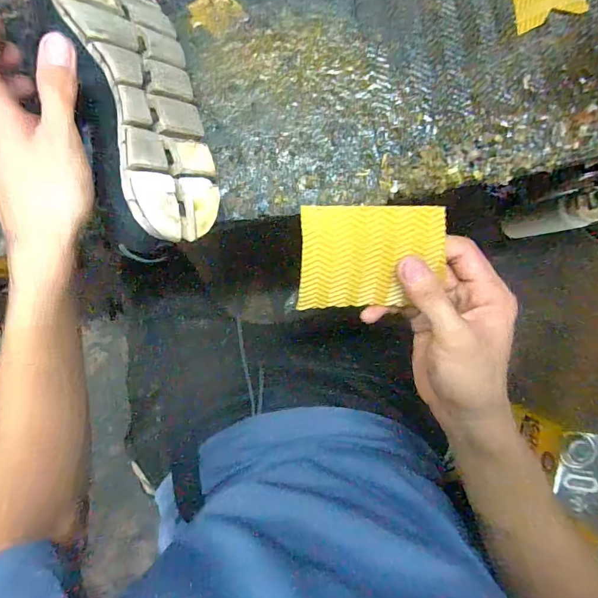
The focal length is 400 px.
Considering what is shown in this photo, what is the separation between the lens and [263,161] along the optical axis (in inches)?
14.74

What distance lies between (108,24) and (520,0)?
0.371 meters

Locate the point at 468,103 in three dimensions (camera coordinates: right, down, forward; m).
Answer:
(0.157, -0.184, 0.376)

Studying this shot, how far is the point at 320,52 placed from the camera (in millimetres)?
376

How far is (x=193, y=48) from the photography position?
1.206 ft

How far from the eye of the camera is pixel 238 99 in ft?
1.224

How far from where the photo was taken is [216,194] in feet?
1.082

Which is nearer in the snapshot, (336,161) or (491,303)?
(491,303)

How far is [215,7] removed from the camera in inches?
14.50

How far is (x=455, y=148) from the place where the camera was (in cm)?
37.6

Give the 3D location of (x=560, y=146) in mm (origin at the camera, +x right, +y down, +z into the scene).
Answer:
(238, -141, 376)

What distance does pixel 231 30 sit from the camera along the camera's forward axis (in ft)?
1.220

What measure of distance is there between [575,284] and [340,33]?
74.7 cm

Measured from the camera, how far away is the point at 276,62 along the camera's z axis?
37.5 centimetres

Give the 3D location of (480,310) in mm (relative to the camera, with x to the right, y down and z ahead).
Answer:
(126, 7, 287)

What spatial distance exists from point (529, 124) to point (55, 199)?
400mm

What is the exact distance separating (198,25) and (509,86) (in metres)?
0.298

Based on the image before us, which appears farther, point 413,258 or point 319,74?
point 319,74

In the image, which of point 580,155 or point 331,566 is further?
point 580,155

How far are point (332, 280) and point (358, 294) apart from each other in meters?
0.024

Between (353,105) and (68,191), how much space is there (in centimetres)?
26.7
